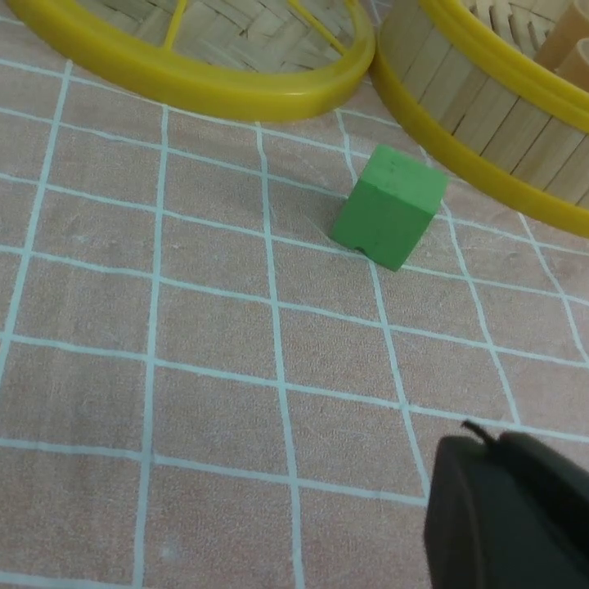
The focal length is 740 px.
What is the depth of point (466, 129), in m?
0.379
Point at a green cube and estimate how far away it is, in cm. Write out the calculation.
Position in the image: (388, 206)
Edge pixels: (363, 254), (417, 160)
Span in pixels = √((417 - 363)² + (254 - 160)²) = 108 px
Real span ≈ 4.6 cm
Depth = focal length · real span / span in pixels = 740 · 4.6 / 108 = 31.5 cm
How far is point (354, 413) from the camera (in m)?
0.263
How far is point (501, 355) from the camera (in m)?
0.308
